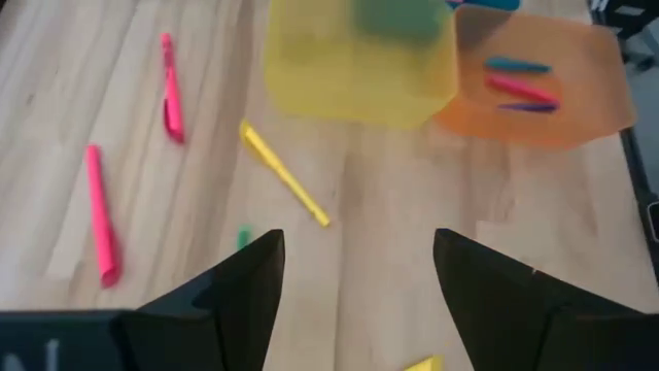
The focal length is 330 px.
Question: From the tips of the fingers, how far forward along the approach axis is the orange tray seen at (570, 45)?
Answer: 32.4 centimetres

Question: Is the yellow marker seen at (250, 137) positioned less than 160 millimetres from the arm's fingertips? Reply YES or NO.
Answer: NO

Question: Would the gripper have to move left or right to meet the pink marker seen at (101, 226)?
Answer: left

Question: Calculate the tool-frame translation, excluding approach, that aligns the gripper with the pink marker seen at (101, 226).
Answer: 21.6 centimetres to the left; 7.6 centimetres down

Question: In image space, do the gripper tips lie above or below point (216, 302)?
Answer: above

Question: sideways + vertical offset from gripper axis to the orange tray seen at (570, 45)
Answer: 26.8 centimetres to the right; 8.1 centimetres up

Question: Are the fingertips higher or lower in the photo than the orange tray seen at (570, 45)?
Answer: lower

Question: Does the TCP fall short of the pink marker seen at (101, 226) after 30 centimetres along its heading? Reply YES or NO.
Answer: NO

